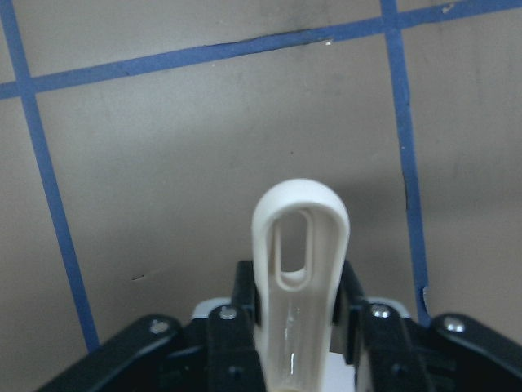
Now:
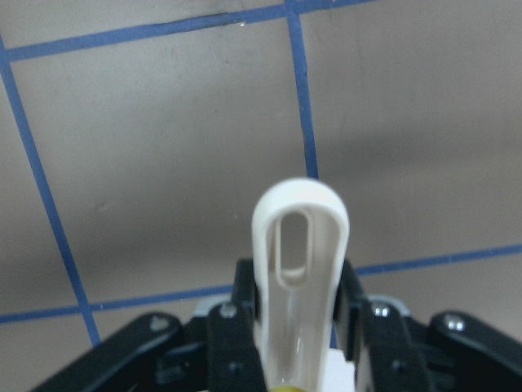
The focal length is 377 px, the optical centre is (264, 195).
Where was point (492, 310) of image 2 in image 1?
out of view
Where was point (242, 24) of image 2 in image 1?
[328, 42]
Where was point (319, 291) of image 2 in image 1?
moved
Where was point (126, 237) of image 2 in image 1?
[169, 313]
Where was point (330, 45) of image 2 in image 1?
[441, 67]
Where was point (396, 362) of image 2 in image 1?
on the gripper
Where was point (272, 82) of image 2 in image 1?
[365, 115]
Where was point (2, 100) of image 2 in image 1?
[23, 139]
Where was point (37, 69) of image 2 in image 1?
[68, 102]
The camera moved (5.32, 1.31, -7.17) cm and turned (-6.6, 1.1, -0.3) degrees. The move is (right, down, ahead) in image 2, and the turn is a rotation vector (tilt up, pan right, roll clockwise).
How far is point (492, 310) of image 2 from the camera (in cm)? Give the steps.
Same point in image 1: out of view, so can't triangulate
Depth ~ 35.3 cm
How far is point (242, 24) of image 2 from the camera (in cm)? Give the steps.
Same point in image 1: (328, 42)
Lens distortion: small
With the camera's turn undone = (328, 42) rotated by (6.6, -1.1, 0.3) degrees = (325, -10)
Disparity in x = 325 - 242 = 83 px
Pixels from centre = 325 - 264 = 61 px
Depth = (focal length * move right - pixels from centre * move ahead) / disparity = (377 * 5.32 - 61 * (-7.17)) / 83 = (2005.64 - (-437.37)) / 83 = 2443.01 / 83 = 29.4 cm
